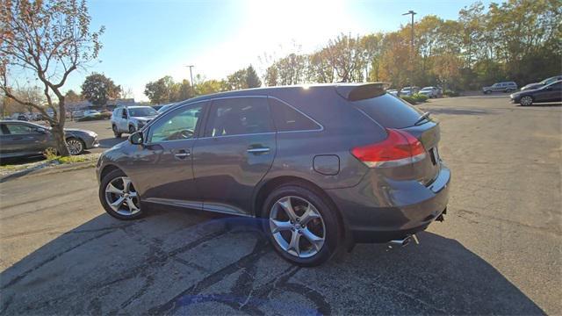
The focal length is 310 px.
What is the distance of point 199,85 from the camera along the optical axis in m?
79.8

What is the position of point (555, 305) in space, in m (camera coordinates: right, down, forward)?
(2.00, 1.07, 2.29)

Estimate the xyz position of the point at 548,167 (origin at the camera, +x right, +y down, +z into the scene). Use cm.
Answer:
(494, 17, 579)

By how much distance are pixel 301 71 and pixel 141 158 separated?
38.6 meters

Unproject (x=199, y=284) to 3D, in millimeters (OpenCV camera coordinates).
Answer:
(-713, 1114, 2756)

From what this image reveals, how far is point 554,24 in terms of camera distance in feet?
167

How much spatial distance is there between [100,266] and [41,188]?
451 cm

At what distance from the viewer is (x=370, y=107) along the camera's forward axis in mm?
2779

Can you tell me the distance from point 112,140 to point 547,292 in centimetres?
1758

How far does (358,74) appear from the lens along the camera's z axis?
4225 centimetres

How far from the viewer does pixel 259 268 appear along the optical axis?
9.75 ft

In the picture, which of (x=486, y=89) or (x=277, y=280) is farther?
(x=486, y=89)

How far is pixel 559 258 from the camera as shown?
2.86 meters

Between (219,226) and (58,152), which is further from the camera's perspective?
(58,152)

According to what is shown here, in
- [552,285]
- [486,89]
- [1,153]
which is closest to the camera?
[552,285]

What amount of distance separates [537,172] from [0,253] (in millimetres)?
8012

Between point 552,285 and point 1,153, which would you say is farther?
point 1,153

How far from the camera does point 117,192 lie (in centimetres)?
437

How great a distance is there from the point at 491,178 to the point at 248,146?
178 inches

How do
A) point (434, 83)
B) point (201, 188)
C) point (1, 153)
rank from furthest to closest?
point (434, 83)
point (1, 153)
point (201, 188)

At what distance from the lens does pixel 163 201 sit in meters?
3.92

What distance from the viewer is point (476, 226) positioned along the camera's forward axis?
3602mm

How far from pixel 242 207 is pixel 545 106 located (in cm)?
2156
